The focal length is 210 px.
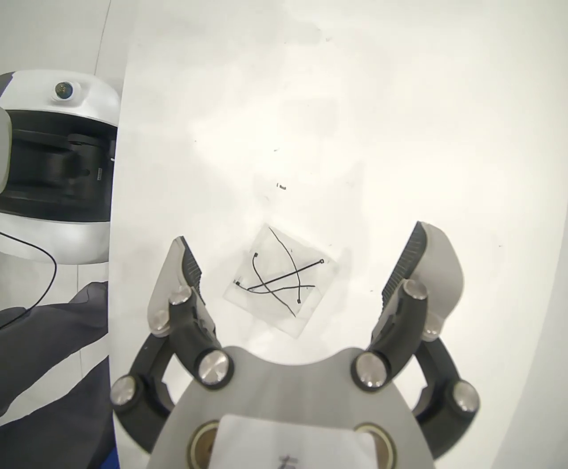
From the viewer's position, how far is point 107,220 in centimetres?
59.4

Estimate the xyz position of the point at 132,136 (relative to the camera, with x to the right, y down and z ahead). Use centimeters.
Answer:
(-19.6, -10.6, 24.5)

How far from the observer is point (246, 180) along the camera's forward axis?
0.25m

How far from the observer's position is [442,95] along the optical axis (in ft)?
0.80

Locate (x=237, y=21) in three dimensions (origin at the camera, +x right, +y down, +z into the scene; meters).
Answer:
(-0.066, -0.239, 0.237)

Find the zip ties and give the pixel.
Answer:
(285, 276)

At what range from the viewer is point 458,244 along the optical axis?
251mm

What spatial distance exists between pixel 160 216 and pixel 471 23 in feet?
1.46

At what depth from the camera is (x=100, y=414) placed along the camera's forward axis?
0.42 meters

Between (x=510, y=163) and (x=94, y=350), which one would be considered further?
(x=94, y=350)

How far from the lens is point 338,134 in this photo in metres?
0.25

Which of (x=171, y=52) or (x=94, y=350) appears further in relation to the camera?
(x=94, y=350)

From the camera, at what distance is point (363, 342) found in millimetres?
259

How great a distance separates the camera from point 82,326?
0.61m

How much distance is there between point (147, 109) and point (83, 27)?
1.26 m

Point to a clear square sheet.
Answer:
[271, 311]

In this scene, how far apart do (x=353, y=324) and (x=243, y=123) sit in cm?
27.5

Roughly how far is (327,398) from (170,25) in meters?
0.37
